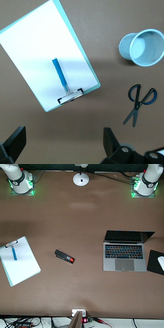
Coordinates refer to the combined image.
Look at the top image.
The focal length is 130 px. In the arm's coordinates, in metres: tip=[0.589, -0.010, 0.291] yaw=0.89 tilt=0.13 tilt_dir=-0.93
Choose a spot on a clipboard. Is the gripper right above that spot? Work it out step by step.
Clipboard: pixel (52, 90)
Where the gripper would land: (73, 79)
Error right in the picture ≈ -0.072 m
Error up in the picture ≈ -0.040 m
Picture right, in the arm's axes = (cos(yaw), sin(yaw)) = (cos(0.89), sin(0.89)) = (0.629, 0.777)
Picture up, in the arm's axes = (-sin(yaw), cos(yaw)) = (-0.777, 0.629)
Move = error right × picture right + error up × picture up = -0.072 × (0.629, 0.777) + (-0.040) × (-0.777, 0.629) = (-0.014, -0.081) m
Goal = tip + move = (0.589, -0.010) + (-0.014, -0.081) = (0.575, -0.091) m
Length of the move = √((-0.014)² + (-0.081)²) = 0.082 m
Lined up (within 0.02 m)? 0.082 ≥ 0.02, so no
